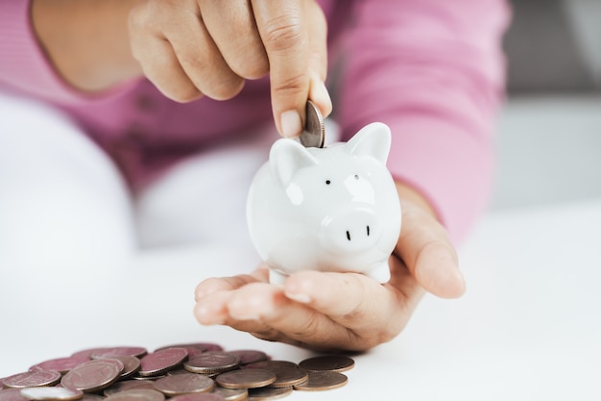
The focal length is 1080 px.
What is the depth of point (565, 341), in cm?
53.8
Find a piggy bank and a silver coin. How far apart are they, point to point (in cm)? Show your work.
Piggy bank: at (325, 208), depth ≈ 48.5 cm
Silver coin: at (313, 127), depth ≈ 52.3 cm
Offset across the image ≈ 3.9 cm
Depth offset = 52.3 - 48.5 = 3.8 cm
Straight-line distance = sqrt(offset across the image^2 + depth offset^2) = sqrt(3.9^2 + 3.8^2) = 5.4 cm
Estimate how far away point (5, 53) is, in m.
0.717
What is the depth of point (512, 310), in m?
0.598
